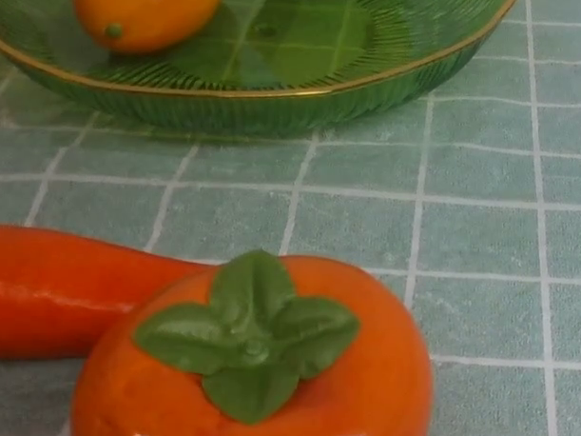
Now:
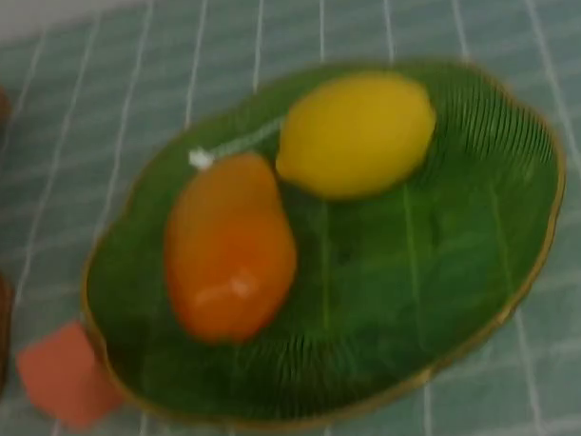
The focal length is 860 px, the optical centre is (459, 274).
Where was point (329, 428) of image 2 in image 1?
[194, 151]
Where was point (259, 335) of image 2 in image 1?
[148, 66]
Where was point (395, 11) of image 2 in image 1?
out of view
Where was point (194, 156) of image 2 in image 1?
out of view
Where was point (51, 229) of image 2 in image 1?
out of view
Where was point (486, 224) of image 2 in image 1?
[420, 40]
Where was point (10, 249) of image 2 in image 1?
out of view
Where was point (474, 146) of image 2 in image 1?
out of view
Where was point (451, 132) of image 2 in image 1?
out of view
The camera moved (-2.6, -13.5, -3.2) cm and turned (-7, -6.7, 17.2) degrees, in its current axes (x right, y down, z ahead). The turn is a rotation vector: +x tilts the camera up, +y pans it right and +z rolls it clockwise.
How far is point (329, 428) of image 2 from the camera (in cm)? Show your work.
In image 1: (194, 151)
Lens distortion: small
Without the rotation = (194, 151) rotated by (7, 6.7, -17.2) degrees = (256, 117)
Disparity in y = 117 - 428 = -311 px
Pixels from centre = 117 - 274 = -157 px
Depth = (focal length * move down - pixels from centre * move ahead) / disparity = (860 * (-13.5) - (-157) * (-3.2)) / (-311) = (-11610 - 502.4) / (-311) = -12112.4 / (-311) = 38.9 cm
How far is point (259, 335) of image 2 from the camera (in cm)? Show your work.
In image 1: (148, 66)
Lens distortion: small
Without the rotation = (148, 66) rotated by (7, 6.7, -17.2) degrees = (187, 50)
Disparity in y = 50 - 335 = -285 px
Pixels from centre = 50 - 274 = -224 px
Depth = (focal length * move down - pixels from centre * move ahead) / disparity = (860 * (-13.5) - (-224) * (-3.2)) / (-285) = (-11610 - 716.8) / (-285) = -12326.8 / (-285) = 43.3 cm
